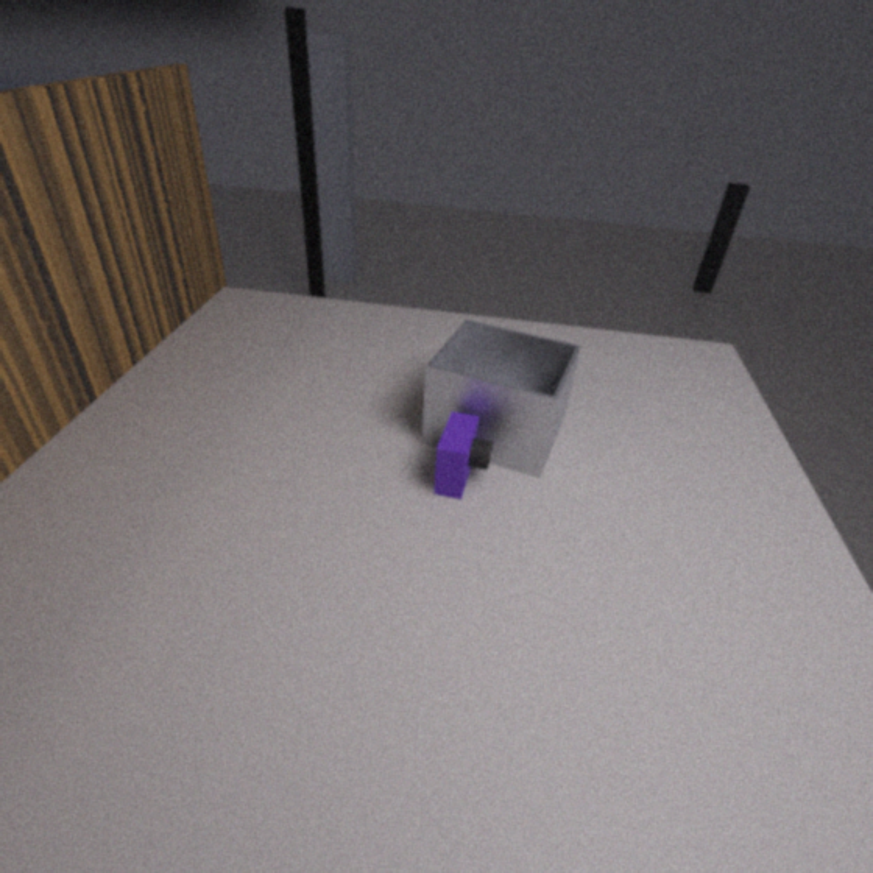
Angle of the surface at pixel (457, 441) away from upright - 90°
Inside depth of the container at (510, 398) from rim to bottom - 5.0 inches
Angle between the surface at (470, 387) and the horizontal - 89°
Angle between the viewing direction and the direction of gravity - 52°
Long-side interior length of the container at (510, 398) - 6.6 inches
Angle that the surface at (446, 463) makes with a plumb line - 0°
